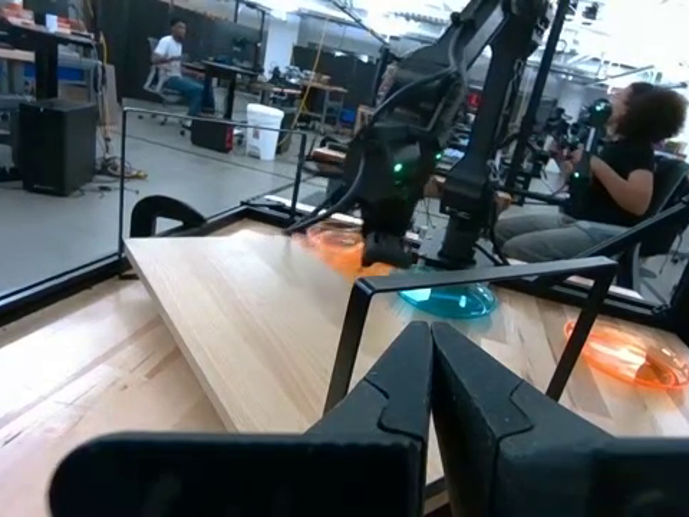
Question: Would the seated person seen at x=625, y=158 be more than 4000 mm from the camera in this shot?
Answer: no

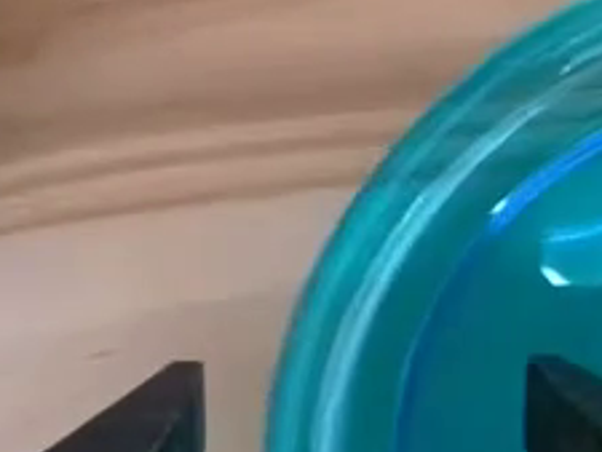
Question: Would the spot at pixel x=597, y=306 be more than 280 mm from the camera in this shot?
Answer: no

